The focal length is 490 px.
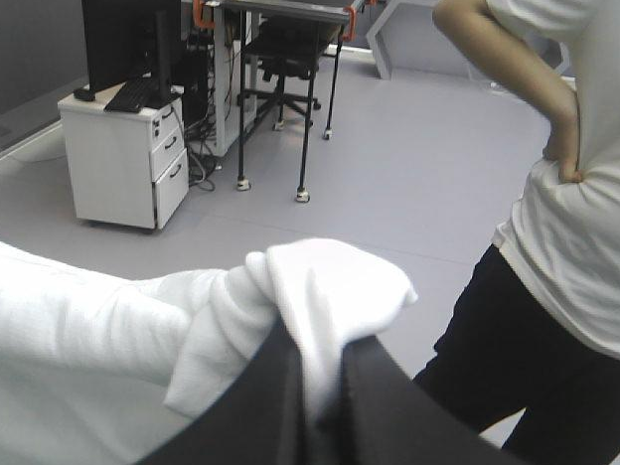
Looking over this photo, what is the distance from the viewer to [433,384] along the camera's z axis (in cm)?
105.9

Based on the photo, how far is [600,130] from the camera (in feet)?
2.21

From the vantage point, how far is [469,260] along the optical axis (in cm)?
241.1

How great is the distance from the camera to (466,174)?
318.2cm

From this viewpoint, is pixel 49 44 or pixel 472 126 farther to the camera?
pixel 472 126

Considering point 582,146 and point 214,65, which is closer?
point 582,146

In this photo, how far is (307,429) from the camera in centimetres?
9.3

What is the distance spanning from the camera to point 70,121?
2032mm

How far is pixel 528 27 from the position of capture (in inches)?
26.93

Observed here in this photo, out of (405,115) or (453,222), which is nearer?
(453,222)

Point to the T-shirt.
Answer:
(330,281)

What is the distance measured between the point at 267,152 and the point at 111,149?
4.071ft

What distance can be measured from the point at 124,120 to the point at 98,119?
0.11m

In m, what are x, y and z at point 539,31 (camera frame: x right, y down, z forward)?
(0.323, -0.284, 0.686)

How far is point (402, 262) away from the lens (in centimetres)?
233.1

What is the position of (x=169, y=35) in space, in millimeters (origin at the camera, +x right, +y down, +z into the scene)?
(-605, -850, 2091)

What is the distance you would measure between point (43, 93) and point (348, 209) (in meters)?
2.02
